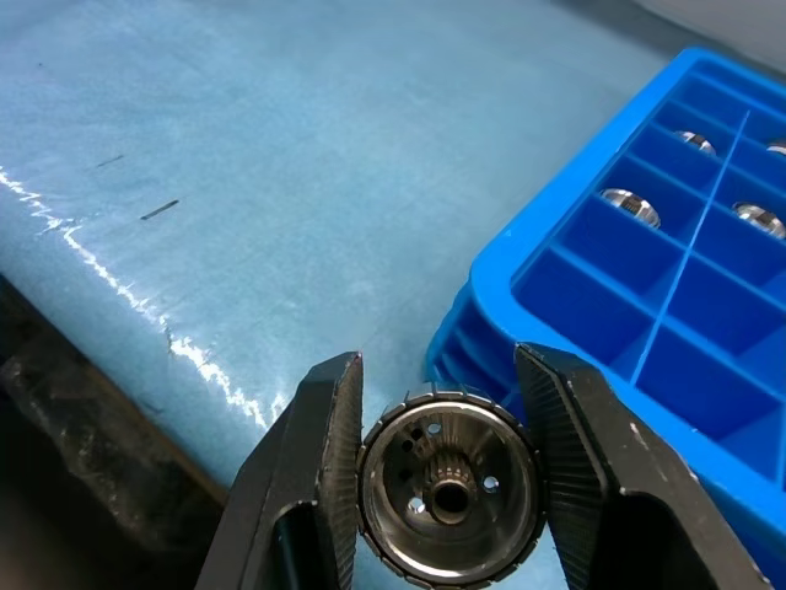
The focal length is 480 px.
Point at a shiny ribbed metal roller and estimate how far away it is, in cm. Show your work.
Location: (451, 500)
Edge pixels: (359, 486), (542, 486)
Span in pixels = 542 − 359 = 183 px
Real span ≈ 3.2 cm
Distance = focal length × real span / span in pixels = 480 × 3.2 / 183 = 8.4 cm
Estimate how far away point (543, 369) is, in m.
0.084
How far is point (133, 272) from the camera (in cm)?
19.7
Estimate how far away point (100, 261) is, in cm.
19.6
